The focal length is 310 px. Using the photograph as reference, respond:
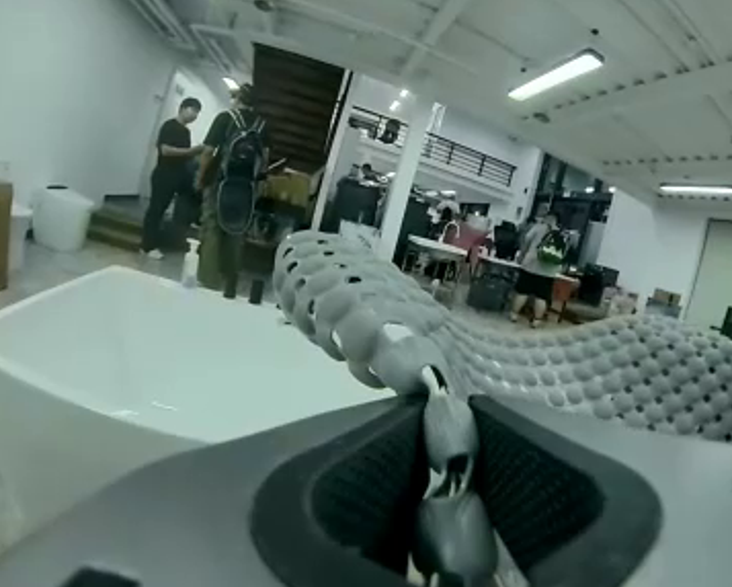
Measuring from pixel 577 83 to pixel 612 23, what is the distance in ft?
3.319

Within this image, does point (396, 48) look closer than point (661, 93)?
No

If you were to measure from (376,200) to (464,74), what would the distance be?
6.284ft

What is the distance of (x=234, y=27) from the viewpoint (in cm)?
284.2

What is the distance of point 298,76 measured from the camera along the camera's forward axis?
12.092 ft

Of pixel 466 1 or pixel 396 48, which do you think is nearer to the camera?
pixel 466 1

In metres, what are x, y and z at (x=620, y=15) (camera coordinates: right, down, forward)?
(1.678, -1.918, 1.122)

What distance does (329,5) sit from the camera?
7.674ft

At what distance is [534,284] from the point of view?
3.577 meters

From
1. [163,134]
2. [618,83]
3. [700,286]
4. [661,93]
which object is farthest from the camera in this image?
[700,286]

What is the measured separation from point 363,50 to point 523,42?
1.949m

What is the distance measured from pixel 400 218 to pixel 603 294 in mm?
4372

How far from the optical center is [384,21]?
2.382 meters

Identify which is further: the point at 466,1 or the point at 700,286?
the point at 700,286

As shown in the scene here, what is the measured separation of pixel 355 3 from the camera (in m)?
2.200

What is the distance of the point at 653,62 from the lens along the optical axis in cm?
135.3

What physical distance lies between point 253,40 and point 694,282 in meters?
7.801

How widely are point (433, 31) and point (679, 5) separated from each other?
1985mm

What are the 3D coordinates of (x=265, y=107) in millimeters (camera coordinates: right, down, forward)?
(-1574, -2606, 4031)

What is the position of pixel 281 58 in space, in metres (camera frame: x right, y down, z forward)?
(-1.280, -3.032, 3.455)

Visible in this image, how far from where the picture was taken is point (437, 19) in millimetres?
1921

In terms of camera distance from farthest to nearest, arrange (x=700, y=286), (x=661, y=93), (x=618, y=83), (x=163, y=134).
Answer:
(x=700, y=286), (x=163, y=134), (x=618, y=83), (x=661, y=93)

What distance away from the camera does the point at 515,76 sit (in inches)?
100.97
